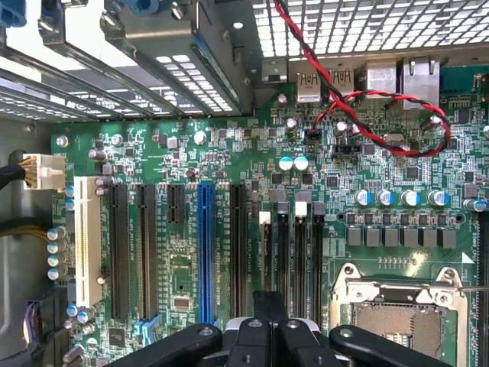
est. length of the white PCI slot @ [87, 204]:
8.4 centimetres.
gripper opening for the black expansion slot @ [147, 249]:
1.2 centimetres.
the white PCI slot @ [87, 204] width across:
1.6 centimetres.
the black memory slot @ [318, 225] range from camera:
18.1 centimetres.
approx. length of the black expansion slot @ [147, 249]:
8.9 centimetres.
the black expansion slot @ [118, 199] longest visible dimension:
8.8 centimetres.
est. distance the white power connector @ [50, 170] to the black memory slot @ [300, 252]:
16.9 centimetres.
